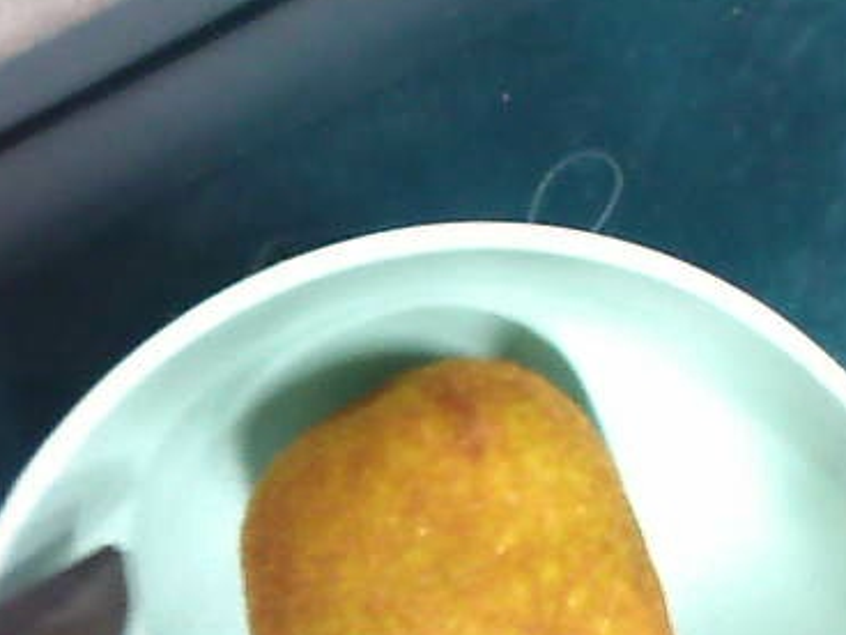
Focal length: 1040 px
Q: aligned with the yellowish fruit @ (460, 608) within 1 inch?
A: Yep
